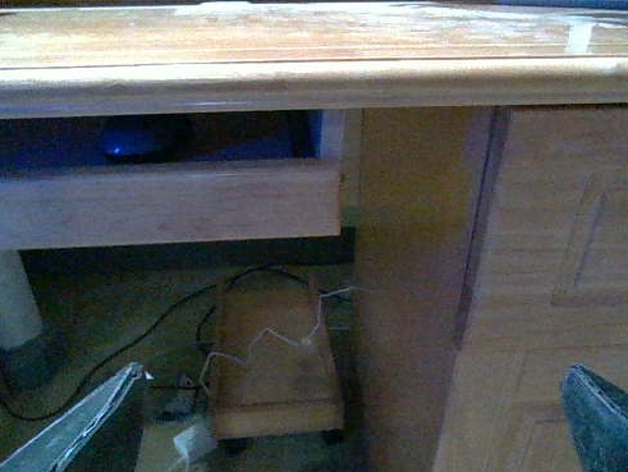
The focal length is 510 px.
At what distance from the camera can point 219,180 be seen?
0.321 m

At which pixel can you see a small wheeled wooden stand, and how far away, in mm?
(276, 366), 1041 mm

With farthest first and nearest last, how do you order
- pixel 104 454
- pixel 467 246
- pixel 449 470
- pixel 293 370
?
pixel 293 370, pixel 449 470, pixel 467 246, pixel 104 454

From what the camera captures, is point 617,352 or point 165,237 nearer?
point 165,237

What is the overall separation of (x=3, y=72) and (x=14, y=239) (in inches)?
4.07

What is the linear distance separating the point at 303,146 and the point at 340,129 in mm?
34

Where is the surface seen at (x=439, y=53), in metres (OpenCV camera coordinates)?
(0.077, -0.112, 0.320)

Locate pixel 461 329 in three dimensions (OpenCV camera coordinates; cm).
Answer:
(12.0, 7.6, 41.2)

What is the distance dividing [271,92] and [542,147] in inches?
6.91

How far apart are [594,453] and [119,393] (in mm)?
85

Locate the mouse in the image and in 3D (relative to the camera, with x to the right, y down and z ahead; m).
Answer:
[136,140], at (-0.111, -0.059, 0.319)

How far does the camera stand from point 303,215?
33.8 cm

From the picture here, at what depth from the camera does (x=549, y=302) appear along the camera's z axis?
39.4 centimetres

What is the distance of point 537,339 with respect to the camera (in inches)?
16.22

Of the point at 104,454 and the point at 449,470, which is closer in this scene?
the point at 104,454

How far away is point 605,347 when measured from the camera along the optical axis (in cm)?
42.0

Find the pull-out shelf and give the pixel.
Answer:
(118, 206)

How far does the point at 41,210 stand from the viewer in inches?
12.56

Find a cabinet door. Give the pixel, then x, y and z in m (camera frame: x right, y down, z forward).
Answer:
[590,328], at (0.224, 0.075, 0.408)

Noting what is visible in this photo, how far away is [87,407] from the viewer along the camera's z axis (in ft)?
0.267

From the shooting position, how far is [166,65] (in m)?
0.299
